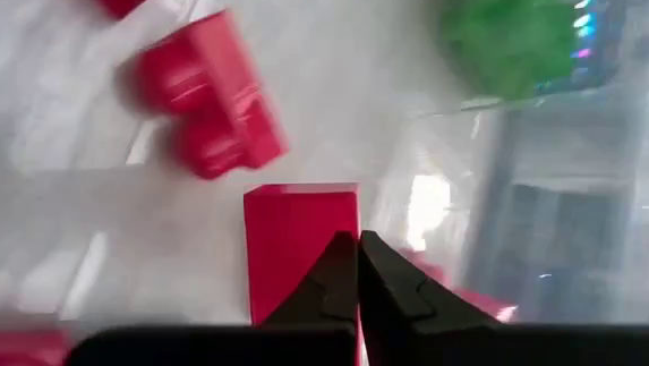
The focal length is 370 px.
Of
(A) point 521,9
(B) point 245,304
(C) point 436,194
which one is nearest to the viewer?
(B) point 245,304

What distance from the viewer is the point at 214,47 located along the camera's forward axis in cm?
14.8

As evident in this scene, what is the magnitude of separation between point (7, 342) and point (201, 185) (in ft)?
0.309

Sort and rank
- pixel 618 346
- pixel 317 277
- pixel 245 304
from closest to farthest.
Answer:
pixel 618 346
pixel 317 277
pixel 245 304

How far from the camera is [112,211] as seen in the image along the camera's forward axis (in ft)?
0.500

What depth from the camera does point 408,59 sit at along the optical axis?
0.317 m

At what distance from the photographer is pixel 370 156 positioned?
285 millimetres

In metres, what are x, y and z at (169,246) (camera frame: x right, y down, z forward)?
(-0.074, 0.030, 0.171)

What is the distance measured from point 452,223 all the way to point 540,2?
0.216 metres

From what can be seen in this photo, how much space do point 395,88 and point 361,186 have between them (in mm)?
90

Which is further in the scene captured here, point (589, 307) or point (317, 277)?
point (589, 307)

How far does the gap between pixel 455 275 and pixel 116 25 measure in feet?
1.282

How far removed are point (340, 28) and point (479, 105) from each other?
0.247 m

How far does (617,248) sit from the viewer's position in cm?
30.9

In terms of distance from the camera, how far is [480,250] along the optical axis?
0.431 meters

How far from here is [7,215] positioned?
127 mm

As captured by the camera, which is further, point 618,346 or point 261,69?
point 261,69

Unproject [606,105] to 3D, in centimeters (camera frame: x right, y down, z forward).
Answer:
(27.1, -7.4, 35.7)

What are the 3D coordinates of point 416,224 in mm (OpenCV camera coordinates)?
(85, 39, 342)

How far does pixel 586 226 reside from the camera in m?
0.335

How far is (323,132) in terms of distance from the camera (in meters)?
0.246

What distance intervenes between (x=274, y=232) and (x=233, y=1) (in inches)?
5.38

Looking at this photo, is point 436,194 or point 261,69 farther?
point 436,194
